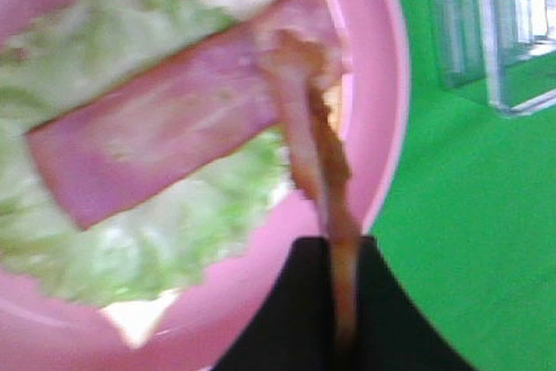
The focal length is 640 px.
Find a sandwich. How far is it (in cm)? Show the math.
Position in the image: (118, 145)
Endpoints: (30, 24), (268, 212)
Apparent size = sqrt((268 - 30)**2 + (212 - 24)**2) = 303 px
Actual size ~ 11.2 cm
Depth = focal length * actual size / apparent size = 640 * 11.2 / 303 = 23.7 cm
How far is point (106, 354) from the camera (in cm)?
24.7
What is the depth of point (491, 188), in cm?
36.9
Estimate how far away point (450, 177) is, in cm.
35.2
